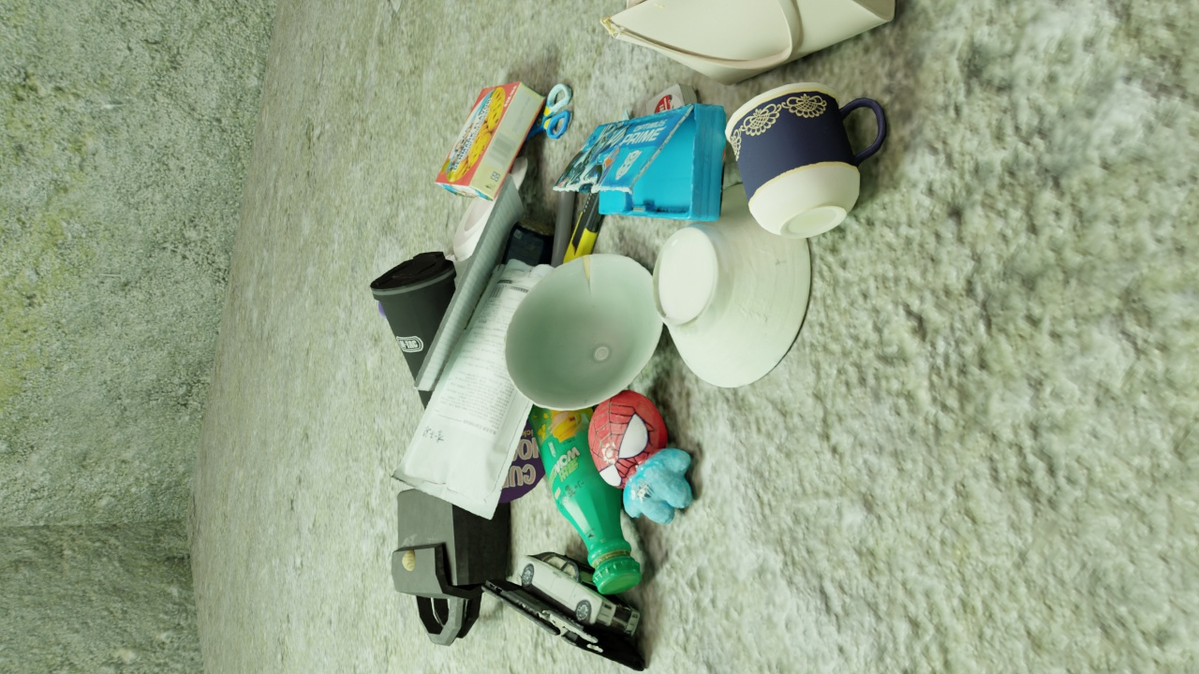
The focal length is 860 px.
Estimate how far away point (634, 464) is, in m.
0.765
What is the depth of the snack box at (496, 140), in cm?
108.0
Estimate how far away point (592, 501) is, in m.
0.819
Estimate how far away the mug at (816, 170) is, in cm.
62.8
